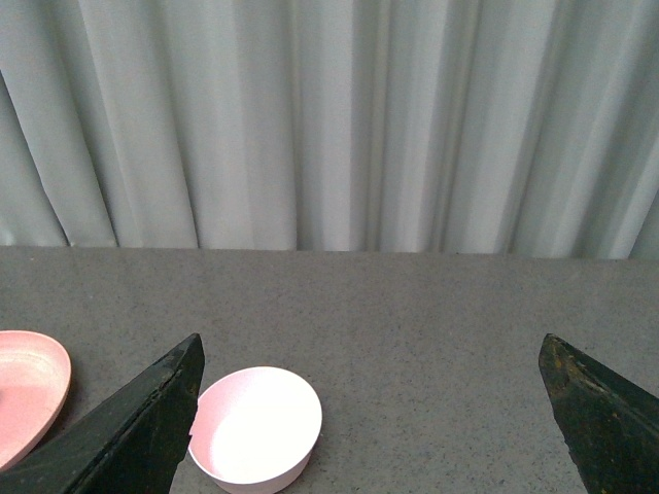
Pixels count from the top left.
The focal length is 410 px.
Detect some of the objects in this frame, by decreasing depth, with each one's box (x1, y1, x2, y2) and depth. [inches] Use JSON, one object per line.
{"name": "gray curtain", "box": [0, 0, 659, 258], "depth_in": 24.2}
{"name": "pink plate", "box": [0, 330, 71, 471], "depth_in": 18.5}
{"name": "pink bowl", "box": [188, 366, 322, 494], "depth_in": 16.2}

